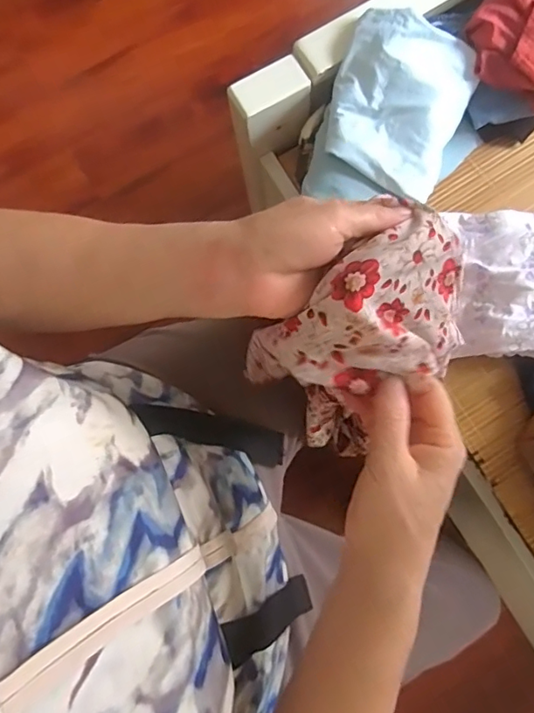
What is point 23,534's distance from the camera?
0.865 feet

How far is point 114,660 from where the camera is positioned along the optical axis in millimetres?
274

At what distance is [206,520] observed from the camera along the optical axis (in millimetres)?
382

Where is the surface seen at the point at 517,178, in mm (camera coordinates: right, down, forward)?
(337, -240, 648)

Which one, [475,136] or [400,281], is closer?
[400,281]

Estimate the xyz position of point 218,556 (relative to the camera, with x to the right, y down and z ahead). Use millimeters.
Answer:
(-31, 132, 372)

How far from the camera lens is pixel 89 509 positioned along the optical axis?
0.947 ft

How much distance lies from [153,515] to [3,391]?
106 mm

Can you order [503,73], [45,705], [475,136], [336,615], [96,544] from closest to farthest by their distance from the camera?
[45,705] < [96,544] < [336,615] < [503,73] < [475,136]

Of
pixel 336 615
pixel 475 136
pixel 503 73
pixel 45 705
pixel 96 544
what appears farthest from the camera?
pixel 475 136

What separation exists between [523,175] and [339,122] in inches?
10.36

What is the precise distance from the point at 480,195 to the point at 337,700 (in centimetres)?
57.7

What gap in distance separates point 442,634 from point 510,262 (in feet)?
1.394

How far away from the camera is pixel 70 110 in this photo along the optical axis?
1.134 m

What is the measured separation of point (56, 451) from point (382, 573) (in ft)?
0.647

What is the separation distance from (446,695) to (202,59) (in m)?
1.406

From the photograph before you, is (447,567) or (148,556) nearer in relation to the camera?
(148,556)

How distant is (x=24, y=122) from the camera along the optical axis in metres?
1.155

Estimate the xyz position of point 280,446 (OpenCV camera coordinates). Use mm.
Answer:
(15, 87, 539)

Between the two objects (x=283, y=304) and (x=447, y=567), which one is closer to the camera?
(x=283, y=304)

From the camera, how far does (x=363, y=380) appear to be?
1.113 feet

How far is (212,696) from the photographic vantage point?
0.297m

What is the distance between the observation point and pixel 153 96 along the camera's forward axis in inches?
44.40
